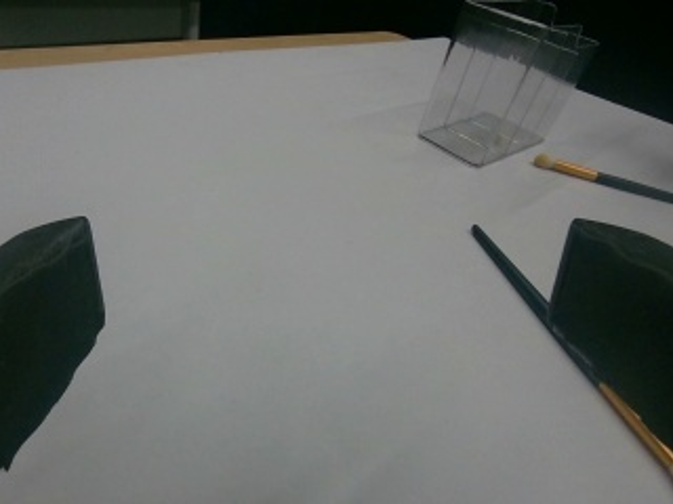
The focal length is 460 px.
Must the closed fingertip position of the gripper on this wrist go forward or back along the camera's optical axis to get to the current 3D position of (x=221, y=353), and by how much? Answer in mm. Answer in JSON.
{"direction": "forward", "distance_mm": 64}

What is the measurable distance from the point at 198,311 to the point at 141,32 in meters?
1.924

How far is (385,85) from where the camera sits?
1.574 ft

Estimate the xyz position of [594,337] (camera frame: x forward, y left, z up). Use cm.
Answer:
(8.0, -4.3, -1.4)

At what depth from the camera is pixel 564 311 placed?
0.283 feet

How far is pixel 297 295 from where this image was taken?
8.15 inches

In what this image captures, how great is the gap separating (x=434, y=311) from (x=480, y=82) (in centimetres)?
20.2

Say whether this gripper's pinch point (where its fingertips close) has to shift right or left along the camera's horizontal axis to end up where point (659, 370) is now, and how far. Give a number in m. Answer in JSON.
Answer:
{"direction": "right", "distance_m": 0.052}

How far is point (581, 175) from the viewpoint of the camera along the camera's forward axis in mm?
385

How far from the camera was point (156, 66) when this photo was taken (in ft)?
1.285

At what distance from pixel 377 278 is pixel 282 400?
0.087 m

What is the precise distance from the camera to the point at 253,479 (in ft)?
0.454

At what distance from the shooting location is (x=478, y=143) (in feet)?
1.198

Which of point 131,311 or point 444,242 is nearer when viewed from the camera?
point 131,311

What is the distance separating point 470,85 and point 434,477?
0.282 meters

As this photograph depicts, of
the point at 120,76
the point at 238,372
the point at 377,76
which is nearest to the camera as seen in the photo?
the point at 238,372

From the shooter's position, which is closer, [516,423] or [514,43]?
[516,423]

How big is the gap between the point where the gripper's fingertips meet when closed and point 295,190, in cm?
17.4

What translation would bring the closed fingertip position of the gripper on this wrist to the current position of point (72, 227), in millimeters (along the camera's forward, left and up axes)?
(-35, 39, -1)

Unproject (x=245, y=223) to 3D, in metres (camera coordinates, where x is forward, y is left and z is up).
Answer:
(0.239, 0.049, 0.015)

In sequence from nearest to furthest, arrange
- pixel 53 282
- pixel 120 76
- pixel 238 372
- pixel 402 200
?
pixel 53 282, pixel 238 372, pixel 402 200, pixel 120 76

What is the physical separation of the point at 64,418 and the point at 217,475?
0.172 feet

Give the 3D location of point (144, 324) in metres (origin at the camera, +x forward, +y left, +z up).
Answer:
(0.173, 0.076, -0.029)

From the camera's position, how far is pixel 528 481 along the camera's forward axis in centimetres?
16.2

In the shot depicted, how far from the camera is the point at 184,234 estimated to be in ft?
0.725

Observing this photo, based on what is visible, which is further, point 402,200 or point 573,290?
point 402,200

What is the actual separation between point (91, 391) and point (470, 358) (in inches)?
5.90
